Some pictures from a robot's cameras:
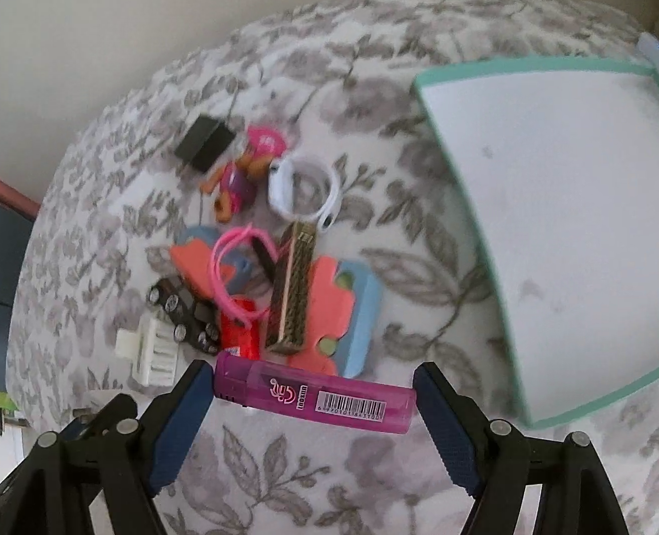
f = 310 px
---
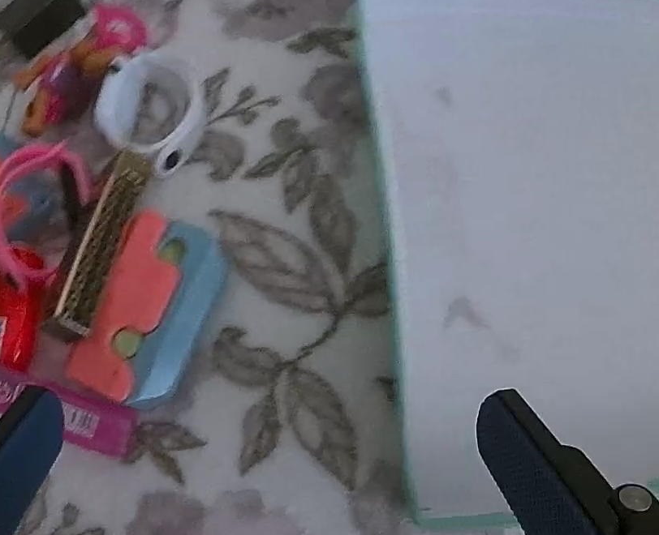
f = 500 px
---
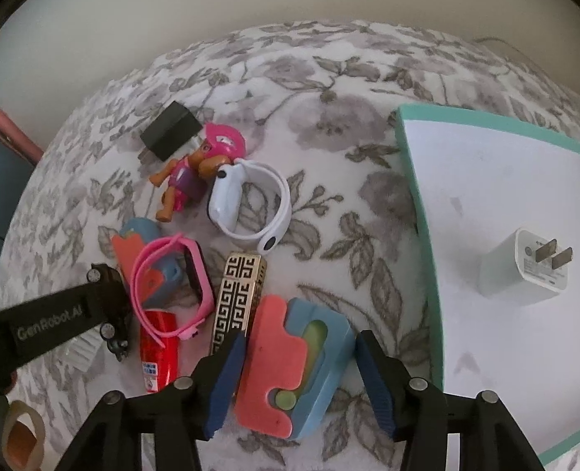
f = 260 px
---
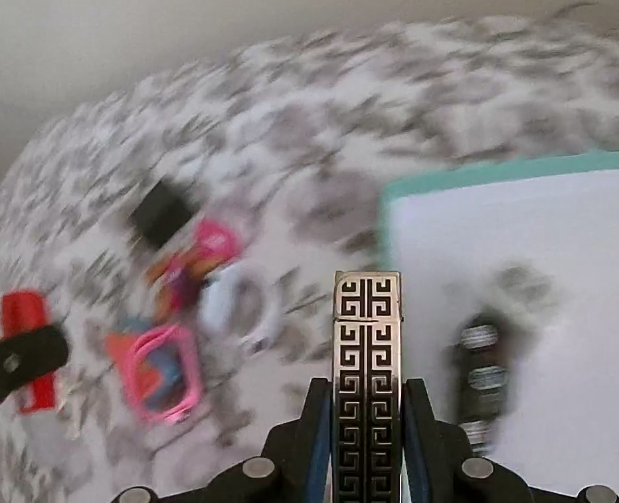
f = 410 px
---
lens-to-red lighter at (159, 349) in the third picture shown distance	4.9in.
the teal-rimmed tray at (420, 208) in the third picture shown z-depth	4.7in.
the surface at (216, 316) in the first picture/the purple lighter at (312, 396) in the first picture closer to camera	The purple lighter at (312, 396) in the first picture.
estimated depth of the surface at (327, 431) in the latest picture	3.8in.
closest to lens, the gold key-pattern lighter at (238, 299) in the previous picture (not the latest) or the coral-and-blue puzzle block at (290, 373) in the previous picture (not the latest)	The coral-and-blue puzzle block.
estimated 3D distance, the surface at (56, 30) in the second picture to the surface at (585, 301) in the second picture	12.4in.
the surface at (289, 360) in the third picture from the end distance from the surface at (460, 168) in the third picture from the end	4.0in.
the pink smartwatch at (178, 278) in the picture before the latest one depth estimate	5.9in.
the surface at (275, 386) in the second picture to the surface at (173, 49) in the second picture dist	7.1in.
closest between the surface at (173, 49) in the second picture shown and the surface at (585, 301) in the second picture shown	The surface at (585, 301) in the second picture shown.
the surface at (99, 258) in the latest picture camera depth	14.4in.
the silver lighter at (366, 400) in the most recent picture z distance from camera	4.2in.
